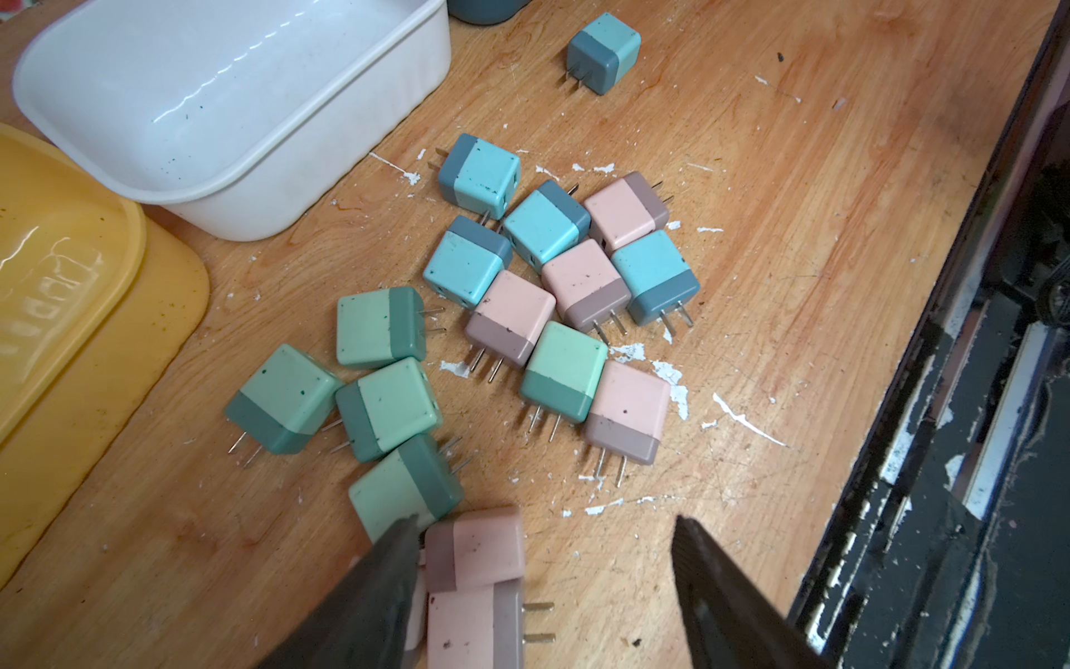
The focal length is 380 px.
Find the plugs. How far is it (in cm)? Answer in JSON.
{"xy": [550, 301], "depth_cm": 22.9}
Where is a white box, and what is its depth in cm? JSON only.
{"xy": [232, 103], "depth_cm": 28.8}
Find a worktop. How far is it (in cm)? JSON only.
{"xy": [782, 231], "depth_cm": 27.5}
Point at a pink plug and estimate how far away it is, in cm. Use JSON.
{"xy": [480, 547], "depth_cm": 17.5}
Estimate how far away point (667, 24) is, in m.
0.33
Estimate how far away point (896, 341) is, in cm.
25.3
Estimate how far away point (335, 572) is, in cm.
20.5
